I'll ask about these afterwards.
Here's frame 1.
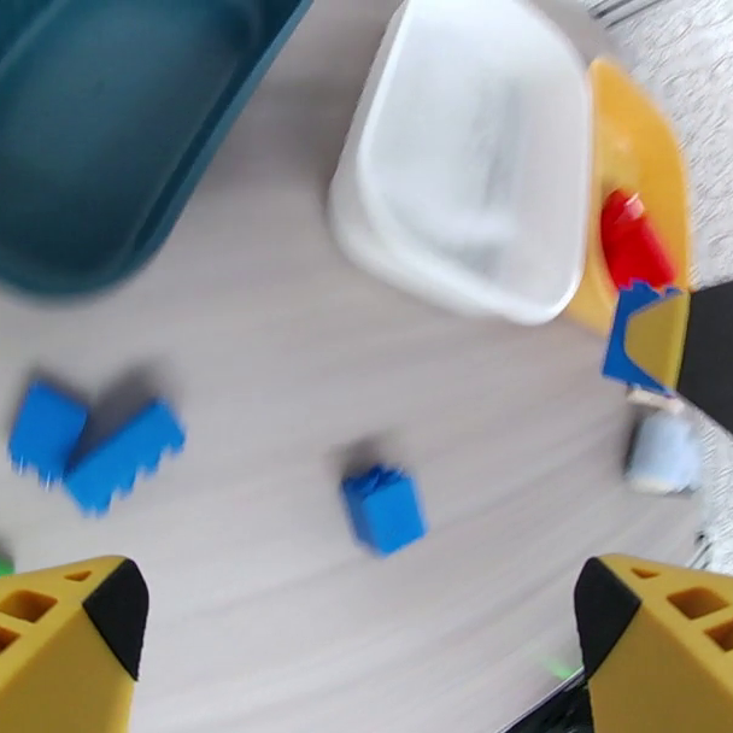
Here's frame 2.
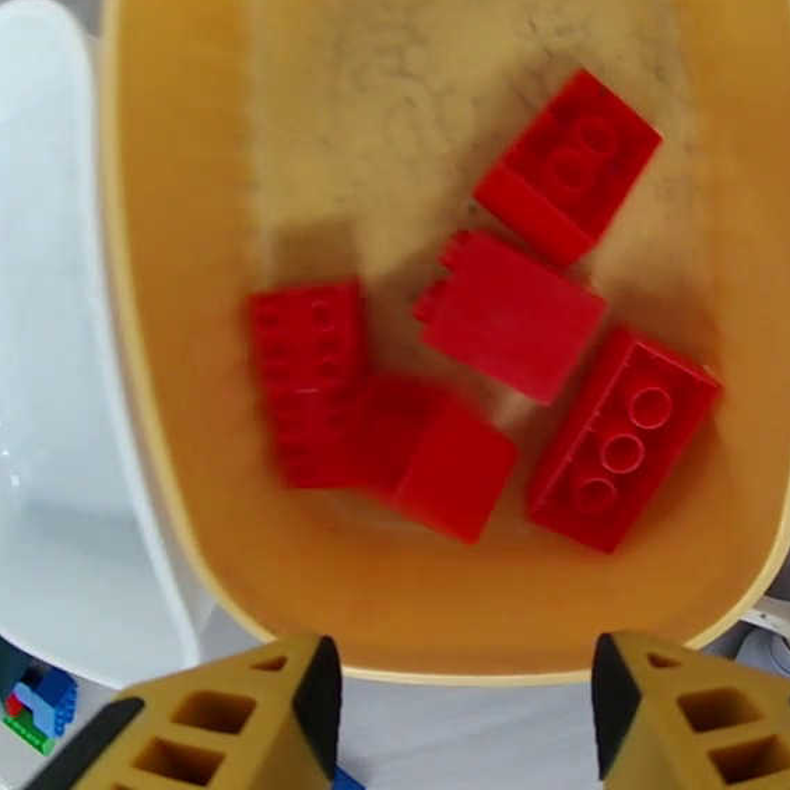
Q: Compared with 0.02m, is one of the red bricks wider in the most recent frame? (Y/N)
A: Y
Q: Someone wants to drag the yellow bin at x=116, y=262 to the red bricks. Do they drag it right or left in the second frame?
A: right
